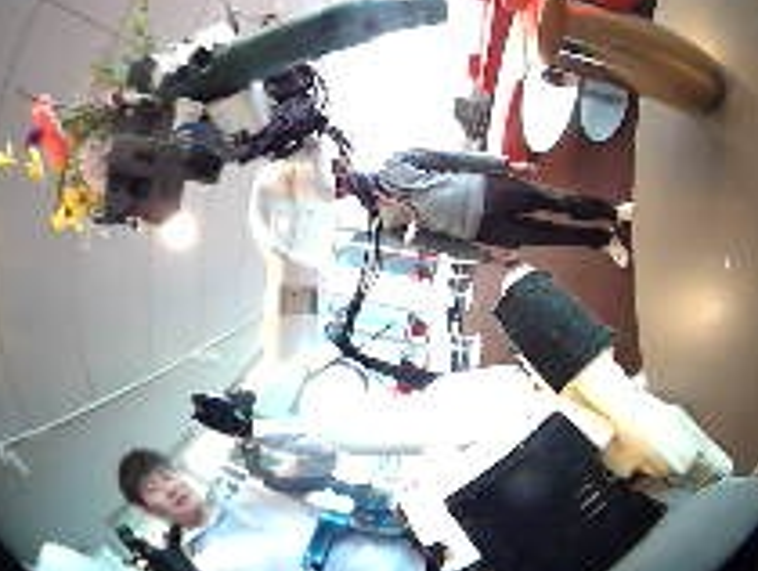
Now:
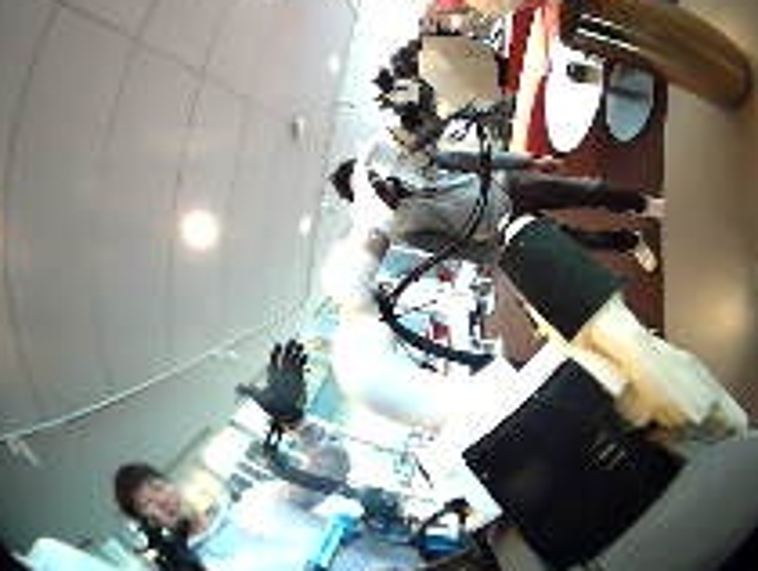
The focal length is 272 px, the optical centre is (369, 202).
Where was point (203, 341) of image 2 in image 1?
[184, 343]
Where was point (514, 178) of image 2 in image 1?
[491, 183]
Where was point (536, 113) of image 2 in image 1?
[512, 114]
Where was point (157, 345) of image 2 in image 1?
[136, 347]
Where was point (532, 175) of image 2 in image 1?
[509, 181]
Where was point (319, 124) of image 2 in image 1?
hidden
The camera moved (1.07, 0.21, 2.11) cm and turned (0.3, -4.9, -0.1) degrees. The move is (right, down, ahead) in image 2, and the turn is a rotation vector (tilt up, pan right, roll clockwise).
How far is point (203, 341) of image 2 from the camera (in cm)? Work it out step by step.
Same point in image 1: (184, 343)
Lens distortion: too large to triangulate
Depth by eye: about 205.0 cm
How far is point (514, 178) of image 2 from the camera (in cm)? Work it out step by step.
Same point in image 1: (491, 183)
Lens distortion: too large to triangulate
Depth by eye: about 111.4 cm
